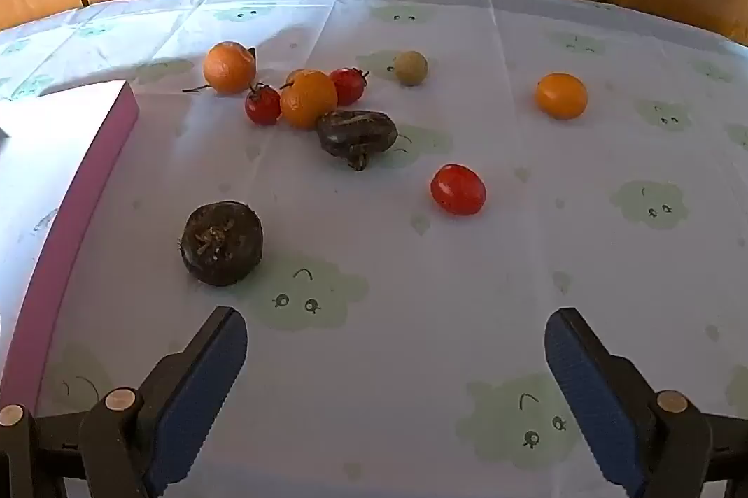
Operator: Sweeping the red tomato seen at [456, 186] farther from the dark round fruit seen at [222, 237]: fingers go on which side of the red tomato seen at [456, 186], right or left, in the camera view?
Robot: left
Operator: To bring the orange seen at [561, 94] to the middle of the view, should the viewport pan left or right?
Robot: right
Operator: If this photo were printed mirror-reversed across a two-page spread, which page would the orange seen at [561, 94] be on, left or right?
Robot: left
Operator: If this shot were printed on clear film and looked at from the front, would the red tomato seen at [456, 186] appear on the right or left of the dark round fruit seen at [222, 237]?
Robot: right
Operator: Suppose you list the objects from nearest to farthest relative to the camera. Is the orange seen at [561, 94] listed later than the dark round fruit seen at [222, 237]?
Robot: yes
